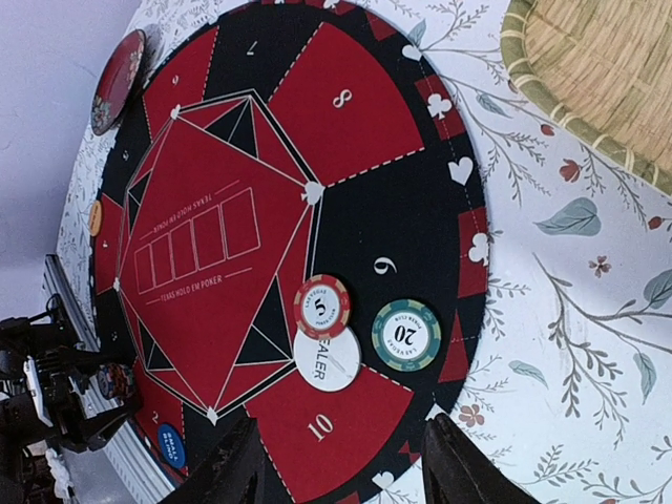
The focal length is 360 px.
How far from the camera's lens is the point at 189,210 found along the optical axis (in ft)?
0.952

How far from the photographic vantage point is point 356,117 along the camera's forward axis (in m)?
0.212

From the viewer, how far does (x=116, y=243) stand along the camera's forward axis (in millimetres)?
367

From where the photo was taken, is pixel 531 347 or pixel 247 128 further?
pixel 247 128

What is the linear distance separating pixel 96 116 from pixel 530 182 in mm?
549

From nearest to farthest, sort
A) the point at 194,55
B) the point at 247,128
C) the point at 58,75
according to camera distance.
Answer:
the point at 247,128, the point at 194,55, the point at 58,75

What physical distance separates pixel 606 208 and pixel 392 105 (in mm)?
133

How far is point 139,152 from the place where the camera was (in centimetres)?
35.1

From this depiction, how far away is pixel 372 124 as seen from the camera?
0.206m

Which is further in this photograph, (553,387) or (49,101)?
(49,101)

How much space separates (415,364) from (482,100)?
0.149m

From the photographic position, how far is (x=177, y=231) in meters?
0.298

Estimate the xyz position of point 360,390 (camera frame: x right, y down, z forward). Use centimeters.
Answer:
(1.3, 8.3, 20.0)

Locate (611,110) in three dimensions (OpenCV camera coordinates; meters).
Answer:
(0.127, -0.064, 0.124)

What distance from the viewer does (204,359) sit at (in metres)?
0.273

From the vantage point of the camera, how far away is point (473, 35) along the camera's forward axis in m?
0.177

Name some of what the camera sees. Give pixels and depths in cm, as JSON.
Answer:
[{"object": "white dealer button", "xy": [328, 360], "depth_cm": 20.9}]

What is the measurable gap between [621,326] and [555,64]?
131 mm
